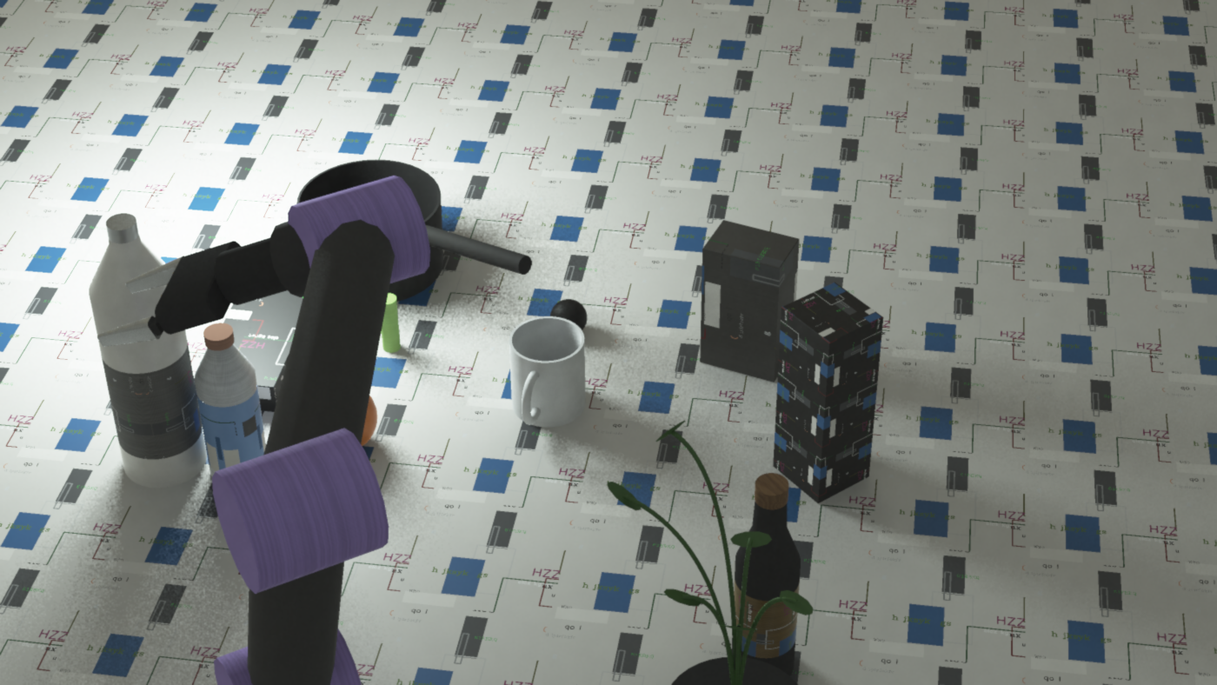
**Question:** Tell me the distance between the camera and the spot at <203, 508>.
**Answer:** About 2.18 m.

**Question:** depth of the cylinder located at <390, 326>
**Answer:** About 2.36 m.

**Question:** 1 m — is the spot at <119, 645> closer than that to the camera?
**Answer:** No.

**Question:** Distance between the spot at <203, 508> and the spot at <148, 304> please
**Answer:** About 0.24 m.

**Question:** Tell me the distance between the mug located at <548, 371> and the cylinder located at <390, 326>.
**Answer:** About 0.23 m.

